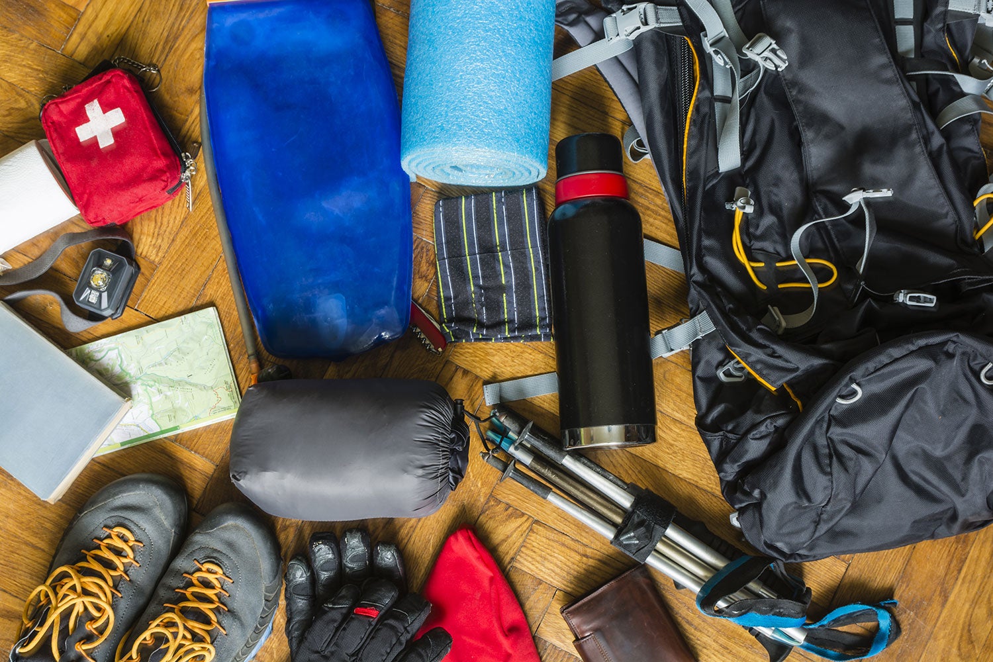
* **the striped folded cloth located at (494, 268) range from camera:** 84.2 cm
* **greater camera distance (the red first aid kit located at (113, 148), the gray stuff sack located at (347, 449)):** The red first aid kit
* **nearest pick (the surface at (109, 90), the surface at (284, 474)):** The surface at (284, 474)
